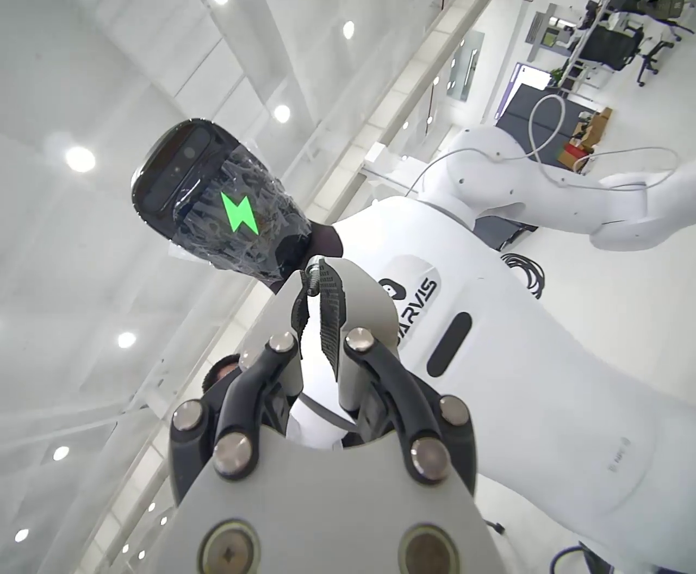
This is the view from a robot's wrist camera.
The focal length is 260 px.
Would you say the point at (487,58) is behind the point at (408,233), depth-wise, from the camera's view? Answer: Yes.
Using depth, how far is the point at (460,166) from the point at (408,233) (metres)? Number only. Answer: 0.14
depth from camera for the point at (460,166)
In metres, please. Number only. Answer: 0.32
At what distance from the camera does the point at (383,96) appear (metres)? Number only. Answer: 4.70
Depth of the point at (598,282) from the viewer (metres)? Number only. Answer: 1.79
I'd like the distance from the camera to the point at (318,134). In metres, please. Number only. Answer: 4.19
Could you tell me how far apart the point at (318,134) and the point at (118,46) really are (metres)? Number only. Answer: 2.68
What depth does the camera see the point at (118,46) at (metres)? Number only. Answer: 2.06
